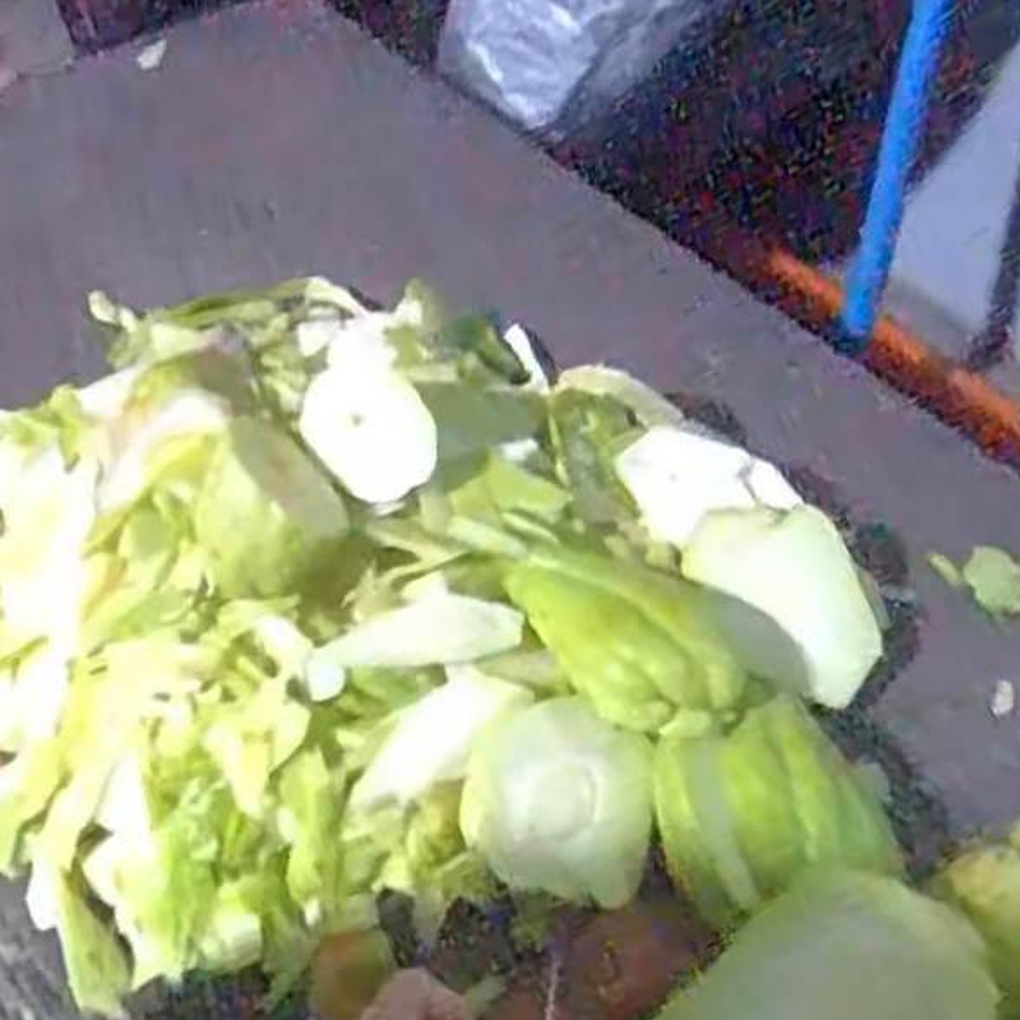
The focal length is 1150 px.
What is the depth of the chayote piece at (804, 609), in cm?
62.3
